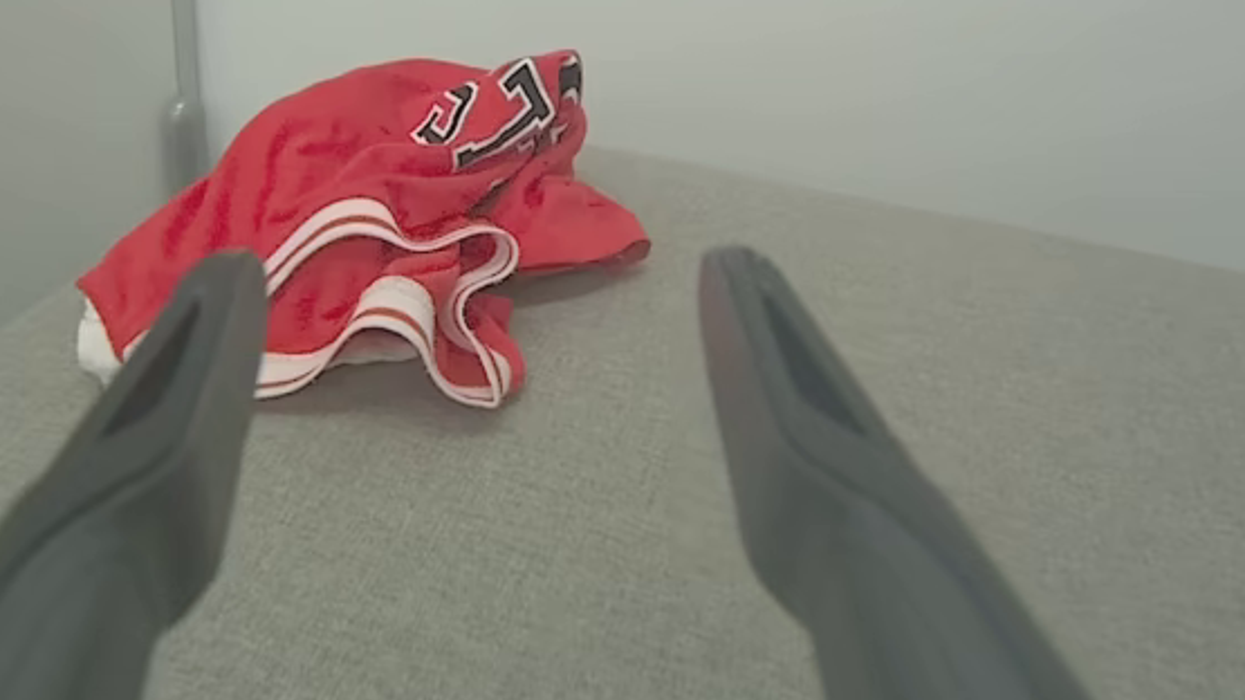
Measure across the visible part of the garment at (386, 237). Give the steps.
True size ≈ 20.4 cm
Endpoints: (109, 253), (638, 223)
Size in pixels = sqrt((638 - 109)^2 + (253 - 223)^2) = 530 px
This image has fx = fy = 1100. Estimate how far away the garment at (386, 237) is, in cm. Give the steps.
Distance from the camera = focal length * true size / size in pixels = 1100 * 20.4 / 530 = 42.3 cm
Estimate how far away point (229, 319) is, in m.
0.095
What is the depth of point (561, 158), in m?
0.485
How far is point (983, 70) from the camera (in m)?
0.709
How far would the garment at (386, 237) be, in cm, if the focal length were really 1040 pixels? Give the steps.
Distance from the camera = focal length * true size / size in pixels = 1040 * 20.4 / 530 = 40.0 cm
